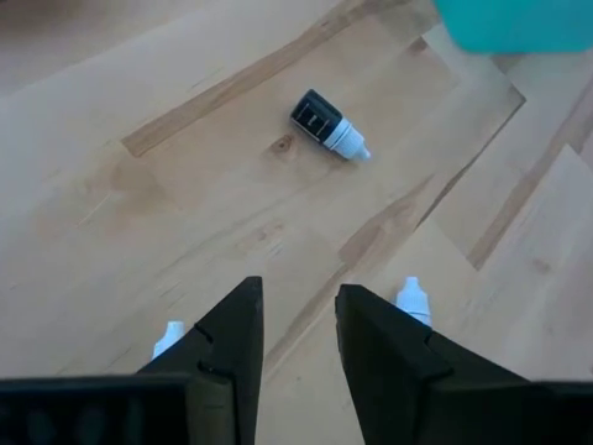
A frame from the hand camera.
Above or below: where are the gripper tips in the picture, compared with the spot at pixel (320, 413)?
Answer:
The gripper tips appear above the spot at pixel (320, 413) in the picture.
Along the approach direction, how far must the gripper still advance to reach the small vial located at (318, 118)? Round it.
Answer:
The axial distance from the jaws to the small vial located at (318, 118) is 5 inches.
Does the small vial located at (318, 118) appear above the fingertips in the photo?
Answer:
Yep.
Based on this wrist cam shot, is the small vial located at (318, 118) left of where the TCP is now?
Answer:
Nope.
